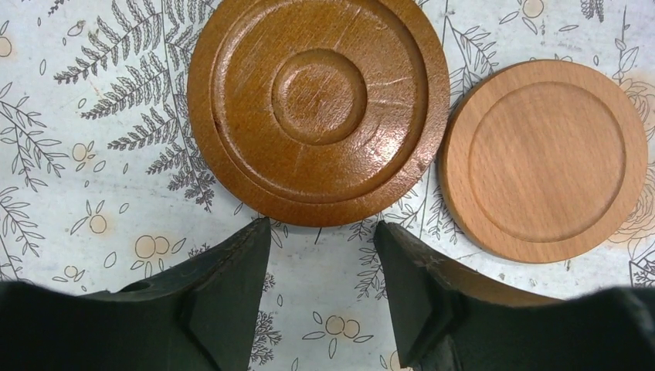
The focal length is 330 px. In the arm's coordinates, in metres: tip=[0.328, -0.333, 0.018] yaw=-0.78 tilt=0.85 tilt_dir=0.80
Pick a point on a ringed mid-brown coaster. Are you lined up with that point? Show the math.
Ringed mid-brown coaster: pixel (542, 166)
Where the gripper would land if lowered straight down: (324, 229)
Gap right in the picture: about 0.096 m
Gap up in the picture: about 0.029 m
Picture right, in the arm's axes = (cos(yaw), sin(yaw)) = (cos(-0.78), sin(-0.78)) = (0.711, -0.703)
Picture up, in the arm's axes = (-sin(yaw), cos(yaw)) = (0.703, 0.711)
Move = gap right * picture right + gap up * picture up = 0.096 * (0.711, -0.703) + 0.029 * (0.703, 0.711) = (0.089, -0.047) m
New position = tip + move = (0.328, -0.333) + (0.089, -0.047) = (0.417, -0.380) m
Length of the move = sqrt(0.089^2 + (-0.047)^2) = 0.101 m
Lined up (within 0.02 m)? 0.101 >= 0.02, so no
